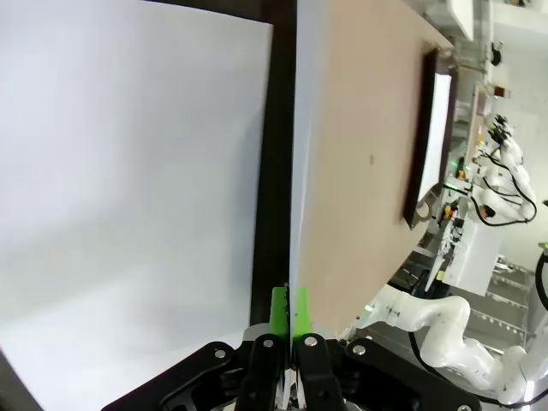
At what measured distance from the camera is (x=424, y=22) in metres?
0.451

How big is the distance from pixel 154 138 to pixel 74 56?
0.066m

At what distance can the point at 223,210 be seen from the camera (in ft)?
0.724

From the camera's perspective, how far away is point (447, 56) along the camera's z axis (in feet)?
1.896

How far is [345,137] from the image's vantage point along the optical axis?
0.336 m

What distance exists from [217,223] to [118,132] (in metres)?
0.100

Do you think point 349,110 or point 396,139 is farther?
point 396,139

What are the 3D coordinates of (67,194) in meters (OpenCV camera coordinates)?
(-0.104, -0.007, 0.132)

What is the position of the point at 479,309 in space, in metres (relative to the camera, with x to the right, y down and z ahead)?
(3.646, 1.784, 4.397)

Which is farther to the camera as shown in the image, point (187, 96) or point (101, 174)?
point (187, 96)

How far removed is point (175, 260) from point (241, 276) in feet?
0.244

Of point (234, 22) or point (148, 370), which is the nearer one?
point (234, 22)

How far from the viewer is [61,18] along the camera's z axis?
0.099 metres

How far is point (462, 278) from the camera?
1972 mm

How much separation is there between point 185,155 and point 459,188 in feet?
7.778

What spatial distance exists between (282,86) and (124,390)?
26.2 cm

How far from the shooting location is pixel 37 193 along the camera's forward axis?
119mm

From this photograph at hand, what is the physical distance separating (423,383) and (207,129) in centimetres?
17.6

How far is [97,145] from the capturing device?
0.451ft

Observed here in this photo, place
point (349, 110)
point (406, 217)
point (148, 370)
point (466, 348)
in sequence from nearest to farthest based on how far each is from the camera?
point (148, 370) < point (349, 110) < point (406, 217) < point (466, 348)

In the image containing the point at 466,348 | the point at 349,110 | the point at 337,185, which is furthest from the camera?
the point at 466,348

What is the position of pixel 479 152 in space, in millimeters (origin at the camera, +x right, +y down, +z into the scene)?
(1812, -488, 2276)

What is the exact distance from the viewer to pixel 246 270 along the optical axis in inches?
10.35
